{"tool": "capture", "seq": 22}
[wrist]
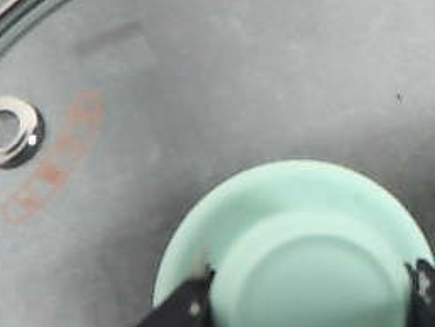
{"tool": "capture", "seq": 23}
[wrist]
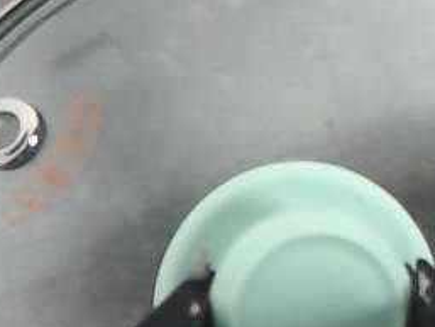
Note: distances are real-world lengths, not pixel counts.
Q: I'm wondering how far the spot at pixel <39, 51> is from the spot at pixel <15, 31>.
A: The straight-line distance between the spot at pixel <15, 31> and the spot at pixel <39, 51> is 0.2 inches.
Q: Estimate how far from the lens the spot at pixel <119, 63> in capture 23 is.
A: Looking through the camera, the spot at pixel <119, 63> in capture 23 is about 6.4 inches away.
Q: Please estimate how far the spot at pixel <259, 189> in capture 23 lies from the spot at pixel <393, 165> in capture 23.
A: The distance of the spot at pixel <259, 189> in capture 23 from the spot at pixel <393, 165> in capture 23 is about 9.8 inches.
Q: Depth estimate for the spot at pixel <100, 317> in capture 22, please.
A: The spot at pixel <100, 317> in capture 22 lies at roughly 14.2 inches from the camera.
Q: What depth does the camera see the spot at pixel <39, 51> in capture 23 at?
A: Along the camera's viewing axis, the spot at pixel <39, 51> in capture 23 is 6.1 inches out.
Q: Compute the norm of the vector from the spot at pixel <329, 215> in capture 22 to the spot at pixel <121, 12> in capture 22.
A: Between the spot at pixel <329, 215> in capture 22 and the spot at pixel <121, 12> in capture 22, the distance is 2.8 inches.
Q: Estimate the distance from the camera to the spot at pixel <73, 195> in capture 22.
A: The distance between the lens and the spot at pixel <73, 195> in capture 22 is 6.8 inches.
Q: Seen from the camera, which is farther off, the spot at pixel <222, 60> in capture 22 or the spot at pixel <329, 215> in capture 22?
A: For the spot at pixel <222, 60> in capture 22 versus the spot at pixel <329, 215> in capture 22, the deeper object is the spot at pixel <222, 60> in capture 22.
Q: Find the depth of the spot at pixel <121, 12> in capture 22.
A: Measured from the camera, the spot at pixel <121, 12> in capture 22 is 6.3 inches away.
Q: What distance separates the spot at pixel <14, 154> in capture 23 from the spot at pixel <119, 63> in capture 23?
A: The spot at pixel <14, 154> in capture 23 and the spot at pixel <119, 63> in capture 23 sit about 1.1 inches from each other.
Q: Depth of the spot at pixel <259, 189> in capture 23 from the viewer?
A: In camera coordinates, the spot at pixel <259, 189> in capture 23 has a depth of 4.7 inches.
